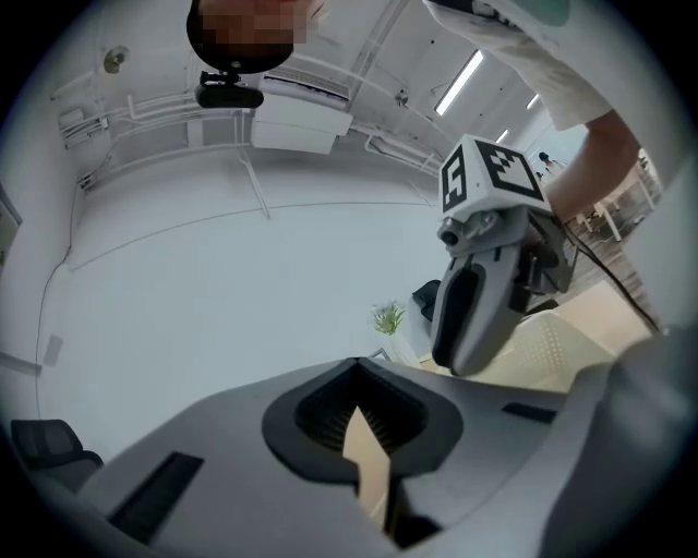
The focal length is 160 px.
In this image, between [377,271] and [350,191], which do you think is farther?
[350,191]

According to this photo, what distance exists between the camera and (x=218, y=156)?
1123mm

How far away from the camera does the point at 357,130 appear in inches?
56.10

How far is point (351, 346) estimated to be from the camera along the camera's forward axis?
0.86 meters

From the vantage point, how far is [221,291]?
2.345 feet

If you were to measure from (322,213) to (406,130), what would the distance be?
2917mm

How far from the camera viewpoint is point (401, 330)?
41.11 inches

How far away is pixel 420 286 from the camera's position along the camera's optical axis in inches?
52.37

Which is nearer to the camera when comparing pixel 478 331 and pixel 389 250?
pixel 478 331

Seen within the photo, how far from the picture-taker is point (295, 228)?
1.09 m

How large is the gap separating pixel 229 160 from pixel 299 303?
1.58 m

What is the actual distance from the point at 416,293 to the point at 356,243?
604 mm

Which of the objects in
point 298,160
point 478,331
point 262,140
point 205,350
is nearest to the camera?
point 478,331

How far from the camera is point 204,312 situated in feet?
2.07

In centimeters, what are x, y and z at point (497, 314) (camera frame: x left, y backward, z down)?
(-10.3, -9.2, 2.5)

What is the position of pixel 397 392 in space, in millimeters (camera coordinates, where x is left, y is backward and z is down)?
(-22, -67, 54)

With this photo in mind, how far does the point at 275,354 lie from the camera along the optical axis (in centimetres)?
69.1

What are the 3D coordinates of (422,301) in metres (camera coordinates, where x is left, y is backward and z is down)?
(-0.546, -1.191, 0.175)

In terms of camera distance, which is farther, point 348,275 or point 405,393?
point 348,275

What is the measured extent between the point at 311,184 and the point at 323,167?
0.48 meters

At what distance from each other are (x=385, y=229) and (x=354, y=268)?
63.6 cm

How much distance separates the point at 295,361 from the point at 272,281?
0.44 meters

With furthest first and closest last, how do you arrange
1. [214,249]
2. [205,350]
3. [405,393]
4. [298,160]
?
[298,160]
[214,249]
[205,350]
[405,393]
